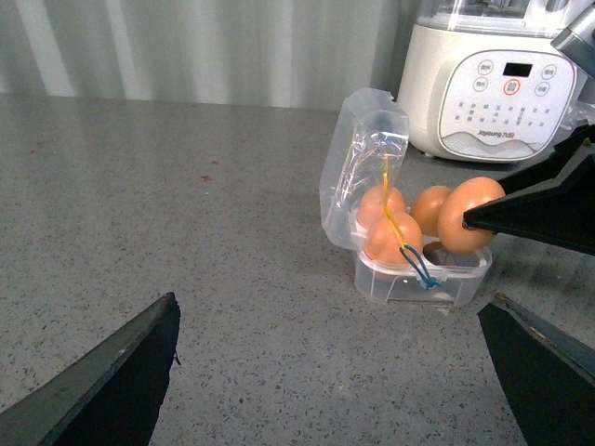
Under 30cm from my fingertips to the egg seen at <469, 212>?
Yep
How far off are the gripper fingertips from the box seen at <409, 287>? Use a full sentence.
Distance from the claw tips to the box seen at <409, 287> is estimated at 18.3cm.
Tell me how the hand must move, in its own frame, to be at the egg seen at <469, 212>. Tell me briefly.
Move the gripper 10.4cm right, 4.1cm down and 13.5cm forward.
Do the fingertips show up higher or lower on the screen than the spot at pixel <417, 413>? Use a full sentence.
In the photo, the fingertips appear higher than the spot at pixel <417, 413>.
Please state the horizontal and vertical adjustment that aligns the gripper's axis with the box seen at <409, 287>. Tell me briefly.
It's 7.3cm right and 10.2cm down in the gripper's frame.
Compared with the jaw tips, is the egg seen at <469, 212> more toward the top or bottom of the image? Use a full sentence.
The egg seen at <469, 212> is closer to the top edge than the jaw tips.
